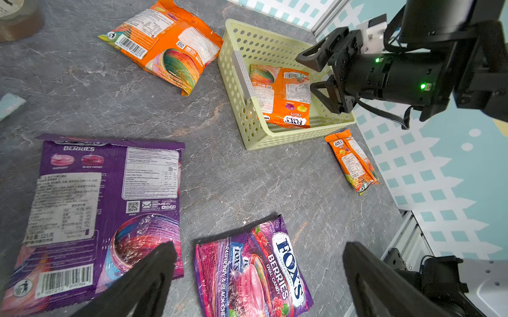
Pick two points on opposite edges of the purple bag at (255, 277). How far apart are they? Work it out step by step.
Actual size ≈ 14.4 cm
Opposite edges: (199, 297), (296, 263)
Size in pixels = sqrt((296 - 199)^2 + (297 - 263)^2) = 103 px
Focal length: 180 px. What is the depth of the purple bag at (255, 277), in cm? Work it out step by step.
Distance from the camera = focal length * actual size / size in pixels = 180 * 14.4 / 103 = 25.2 cm
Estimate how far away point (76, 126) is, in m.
0.213
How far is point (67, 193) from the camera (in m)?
0.170
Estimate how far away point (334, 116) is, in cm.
46.6
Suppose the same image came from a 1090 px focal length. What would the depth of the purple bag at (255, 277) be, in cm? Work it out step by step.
Distance from the camera = focal length * actual size / size in pixels = 1090 * 14.4 / 103 = 152.4 cm
